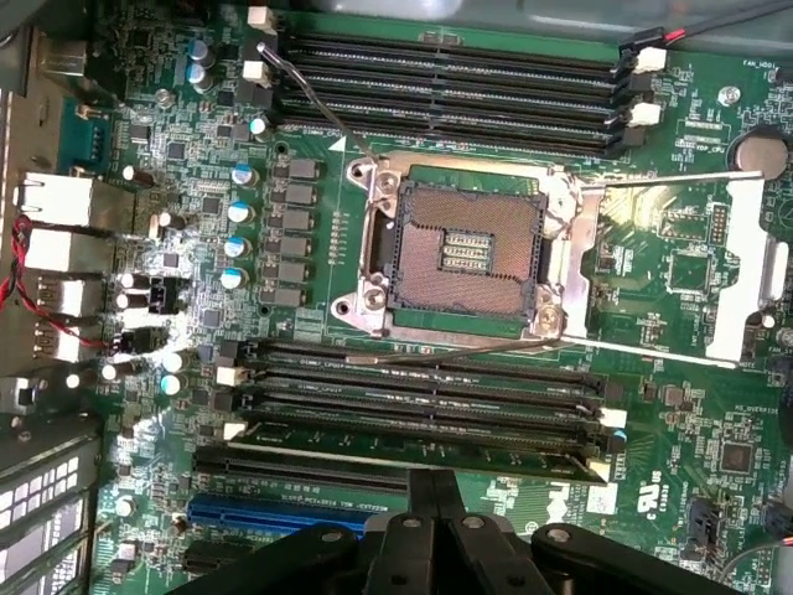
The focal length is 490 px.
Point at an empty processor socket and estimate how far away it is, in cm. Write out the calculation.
Position in the image: (466, 254)
Endpoints: (398, 244), (538, 258)
Size in the image = √((538 - 398)² + (258 - 244)²) = 141 px
Real size ≈ 5.6 cm
Distance from the camera = focal length · real size / size in the image = 490 · 5.6 / 141 = 19.5 cm
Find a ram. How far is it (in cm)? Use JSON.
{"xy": [409, 435], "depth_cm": 19.8}
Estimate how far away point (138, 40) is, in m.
0.199
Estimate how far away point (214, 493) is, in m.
0.203
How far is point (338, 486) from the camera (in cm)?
19.5
